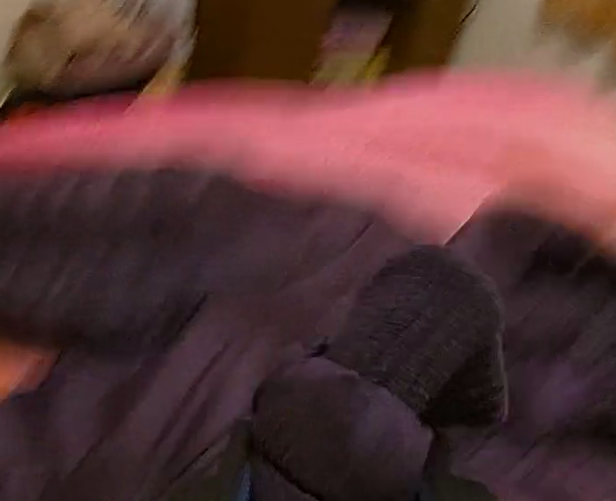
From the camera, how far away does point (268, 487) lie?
0.094m

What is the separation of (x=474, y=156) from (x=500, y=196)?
69mm

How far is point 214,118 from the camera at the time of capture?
1.581 feet

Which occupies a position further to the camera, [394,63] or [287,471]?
[394,63]

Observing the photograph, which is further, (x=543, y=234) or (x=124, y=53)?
(x=124, y=53)

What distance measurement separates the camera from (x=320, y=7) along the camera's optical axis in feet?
4.870

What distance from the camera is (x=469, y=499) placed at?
0.278 ft

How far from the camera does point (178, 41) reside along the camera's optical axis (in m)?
1.550

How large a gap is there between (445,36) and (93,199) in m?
1.884

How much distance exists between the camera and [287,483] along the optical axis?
0.093 metres

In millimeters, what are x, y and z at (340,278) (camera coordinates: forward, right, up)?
(306, 18, -16)

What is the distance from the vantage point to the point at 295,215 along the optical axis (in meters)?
0.329

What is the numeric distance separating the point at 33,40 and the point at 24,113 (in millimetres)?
230

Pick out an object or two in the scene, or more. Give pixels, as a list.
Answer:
- knit cuff [430, 332]

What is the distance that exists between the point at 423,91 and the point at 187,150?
1.130ft

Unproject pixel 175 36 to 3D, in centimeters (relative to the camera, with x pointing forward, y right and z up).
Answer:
(151.9, -39.3, 63.4)

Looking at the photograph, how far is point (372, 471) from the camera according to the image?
0.293ft

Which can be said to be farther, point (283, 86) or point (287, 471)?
point (283, 86)
